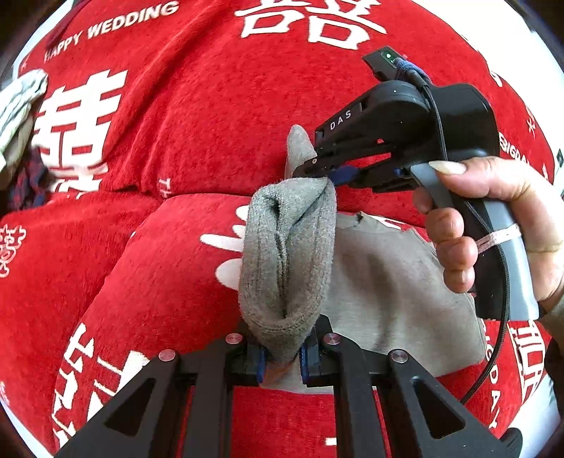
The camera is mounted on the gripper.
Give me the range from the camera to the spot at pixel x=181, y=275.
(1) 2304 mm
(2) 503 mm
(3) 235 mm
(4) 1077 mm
3
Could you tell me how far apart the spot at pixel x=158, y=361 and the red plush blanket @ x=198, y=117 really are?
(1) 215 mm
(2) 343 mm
2
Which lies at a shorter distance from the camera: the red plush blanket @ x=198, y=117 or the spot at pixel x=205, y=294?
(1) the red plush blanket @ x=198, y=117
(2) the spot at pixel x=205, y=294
2
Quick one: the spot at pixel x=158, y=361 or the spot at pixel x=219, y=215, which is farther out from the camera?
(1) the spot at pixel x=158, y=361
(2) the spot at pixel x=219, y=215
2
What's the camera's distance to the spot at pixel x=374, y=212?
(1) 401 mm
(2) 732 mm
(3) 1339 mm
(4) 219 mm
1
